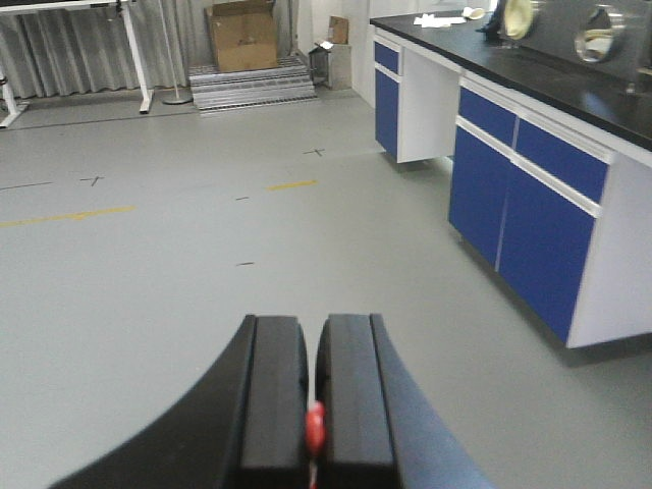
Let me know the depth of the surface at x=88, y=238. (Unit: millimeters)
2247 mm
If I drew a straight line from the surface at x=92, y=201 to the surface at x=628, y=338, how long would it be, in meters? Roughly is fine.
2.38 m
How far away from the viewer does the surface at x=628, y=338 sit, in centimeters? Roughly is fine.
156 cm
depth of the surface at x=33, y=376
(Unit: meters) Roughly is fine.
1.54 m
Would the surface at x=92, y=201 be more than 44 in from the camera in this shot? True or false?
true
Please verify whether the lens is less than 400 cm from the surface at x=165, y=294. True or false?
true
